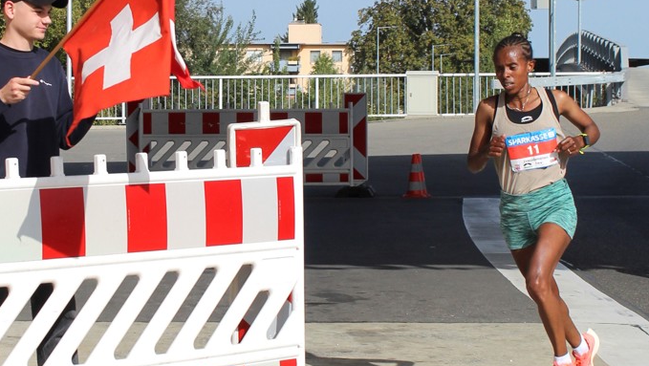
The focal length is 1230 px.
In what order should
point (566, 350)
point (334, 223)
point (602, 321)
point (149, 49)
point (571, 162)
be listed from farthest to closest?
point (571, 162) → point (334, 223) → point (602, 321) → point (566, 350) → point (149, 49)

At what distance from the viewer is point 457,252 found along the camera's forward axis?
11135mm

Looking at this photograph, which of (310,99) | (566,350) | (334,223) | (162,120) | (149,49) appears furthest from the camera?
(310,99)

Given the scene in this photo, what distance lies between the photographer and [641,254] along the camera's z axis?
11.0m

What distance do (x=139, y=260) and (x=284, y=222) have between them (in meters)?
0.64

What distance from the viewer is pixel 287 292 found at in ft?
16.5

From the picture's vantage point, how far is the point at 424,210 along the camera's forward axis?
14490 mm

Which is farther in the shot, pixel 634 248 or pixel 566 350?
pixel 634 248

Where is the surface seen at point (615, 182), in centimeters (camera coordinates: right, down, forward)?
(428, -1, 1813)

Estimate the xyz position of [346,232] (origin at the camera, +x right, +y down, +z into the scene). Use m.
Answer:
(0.23, 0.51, 12.71)

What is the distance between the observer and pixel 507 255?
10.9 meters

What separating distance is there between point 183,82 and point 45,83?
0.75 meters

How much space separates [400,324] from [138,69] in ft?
12.8

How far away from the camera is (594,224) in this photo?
13205 millimetres

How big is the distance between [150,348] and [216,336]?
0.98 ft

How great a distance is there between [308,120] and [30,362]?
10240 millimetres

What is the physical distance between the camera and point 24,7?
4953mm

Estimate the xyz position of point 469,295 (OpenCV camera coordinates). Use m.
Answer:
(1.04, 0.81, 8.84)

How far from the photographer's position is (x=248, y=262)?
491 centimetres

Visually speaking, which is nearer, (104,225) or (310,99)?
(104,225)

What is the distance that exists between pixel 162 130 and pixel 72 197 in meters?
11.9

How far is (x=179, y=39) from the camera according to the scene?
5728 centimetres

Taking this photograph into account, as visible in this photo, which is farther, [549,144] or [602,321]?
[602,321]
